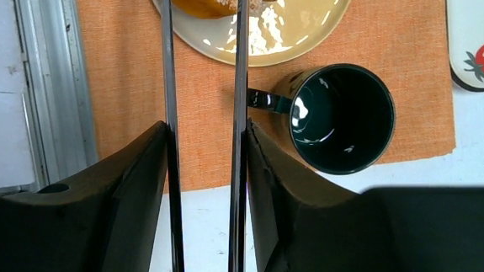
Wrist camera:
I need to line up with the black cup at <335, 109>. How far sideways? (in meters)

That's 0.122 meters right.

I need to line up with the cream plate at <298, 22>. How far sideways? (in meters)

That's 0.082 meters right.

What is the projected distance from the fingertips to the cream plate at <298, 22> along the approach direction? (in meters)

Approx. 0.180 meters.

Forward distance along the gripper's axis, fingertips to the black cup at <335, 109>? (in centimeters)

About 11.7 centimeters.

